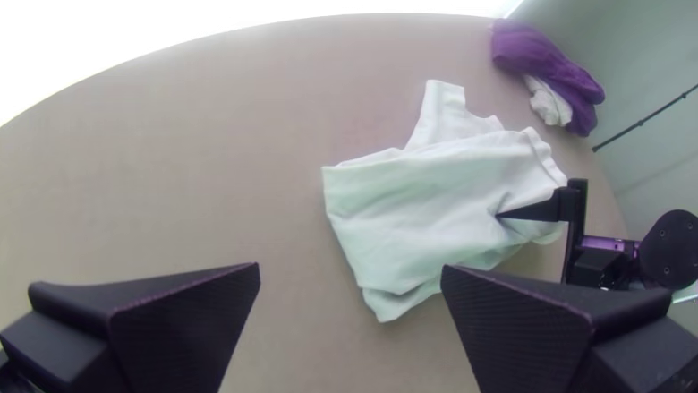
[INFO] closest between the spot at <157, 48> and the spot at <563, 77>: the spot at <157, 48>
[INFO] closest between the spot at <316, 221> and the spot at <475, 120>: the spot at <316, 221>
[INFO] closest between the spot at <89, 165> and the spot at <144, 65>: the spot at <89, 165>
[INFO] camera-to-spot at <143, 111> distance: 11 in
